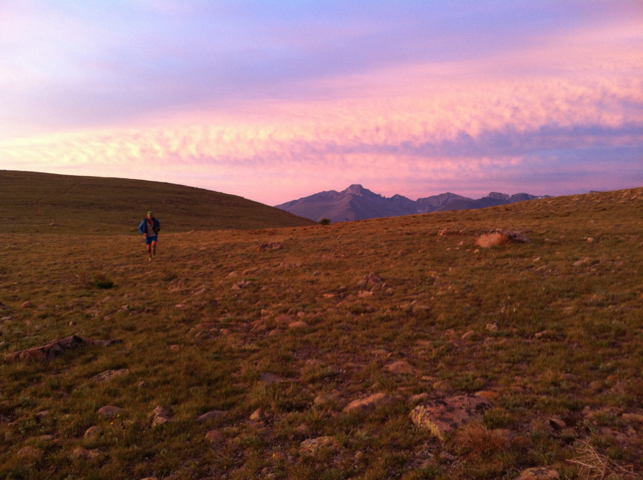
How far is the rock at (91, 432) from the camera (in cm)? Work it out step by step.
Edges: (83, 436), (102, 429)
True size ≈ 38.9 cm
Apparent size = √((102 − 83)² + (436 − 429)²) = 20 px
Focal length ≈ 360 px
Distance = focal length × true size / apparent size = 360 × 38.9 / 20 = 700.2 cm
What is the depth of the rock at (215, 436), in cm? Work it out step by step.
Edges: (204, 436), (223, 436)
True size ≈ 35.2 cm
Apparent size = 223 − 204 = 19 px
Distance = focal length × true size / apparent size = 360 × 35.2 / 19 = 666.9 cm
